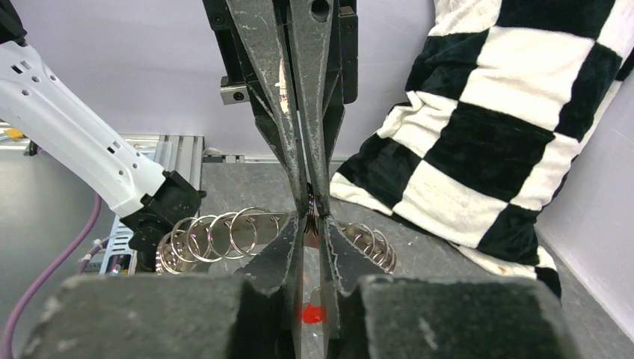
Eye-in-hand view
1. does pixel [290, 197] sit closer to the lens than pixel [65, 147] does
nope
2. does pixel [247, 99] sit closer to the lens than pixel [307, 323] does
yep
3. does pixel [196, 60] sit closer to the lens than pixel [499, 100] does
nope
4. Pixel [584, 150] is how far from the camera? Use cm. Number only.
64.0
